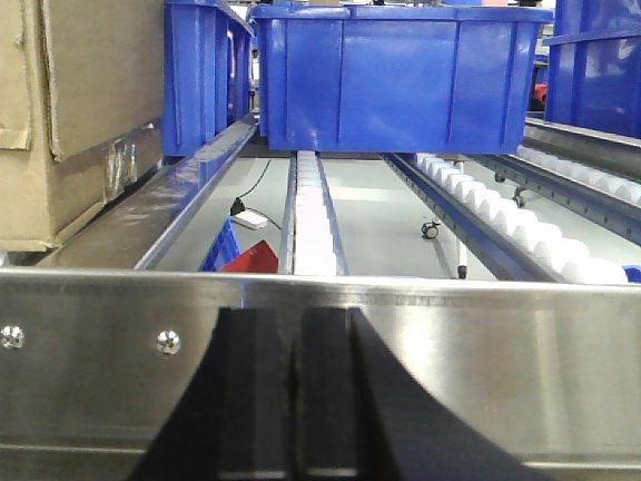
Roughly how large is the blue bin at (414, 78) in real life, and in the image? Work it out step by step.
Actual span ~ 33.3 cm
Opposite edges: (262, 77), (530, 80)
Span in the image = sqrt((530 - 262)**2 + (80 - 77)**2) = 268 px
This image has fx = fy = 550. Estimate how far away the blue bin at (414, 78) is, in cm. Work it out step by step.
Depth = focal length * actual span / span in the image = 550 * 33.3 / 268 = 68.3 cm
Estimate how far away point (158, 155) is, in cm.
62.2
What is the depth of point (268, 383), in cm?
8.6
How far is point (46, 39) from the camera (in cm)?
27.9
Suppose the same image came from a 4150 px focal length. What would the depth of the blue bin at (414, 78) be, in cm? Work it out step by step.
Depth = focal length * actual span / span in the image = 4150 * 33.3 / 268 = 515.7 cm
